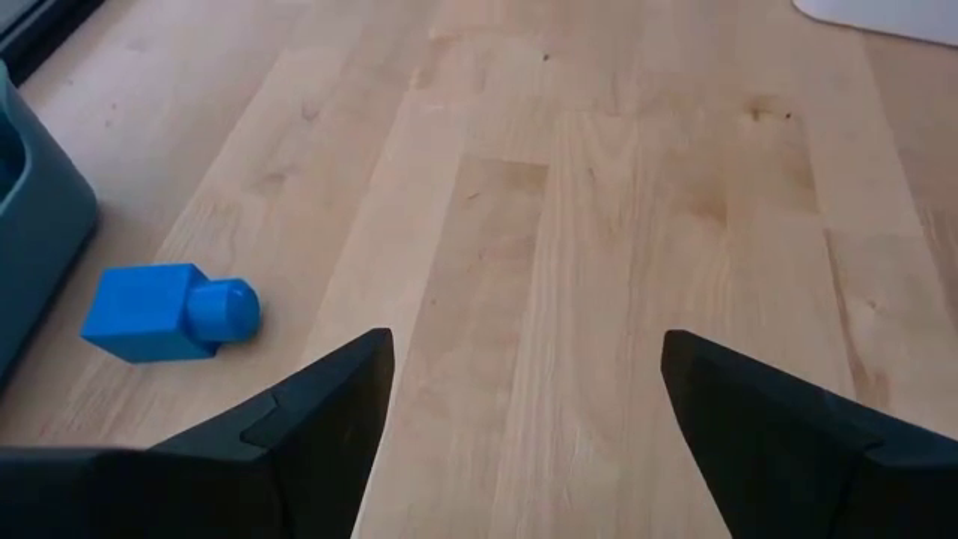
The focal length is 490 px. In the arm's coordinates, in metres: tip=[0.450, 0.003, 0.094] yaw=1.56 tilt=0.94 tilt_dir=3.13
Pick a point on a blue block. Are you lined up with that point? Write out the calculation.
Blue block: at (165, 312)
Going straight down, the gripper lands at: (511, 460)
Error right in the picture ≈ -0.138 m
Error up in the picture ≈ 0.050 m
Picture right, in the arm's axes = (cos(yaw), sin(yaw)) = (cos(1.56), sin(1.56)) = (0.011, 1.000)
Picture up, in the arm's axes = (-sin(yaw), cos(yaw)) = (-1.000, 0.011)
Move = error right × picture right + error up × picture up = -0.138 × (0.011, 1.000) + 0.050 × (-1.000, 0.011) = (-0.052, -0.137) m
New position = tip + move = (0.450, 0.003) + (-0.052, -0.137) = (0.398, -0.134) m
Distance to move = √((-0.052)² + (-0.137)²) = 0.147 m
Lined up (within 0.02 m)? 0.147 ≥ 0.02, so no
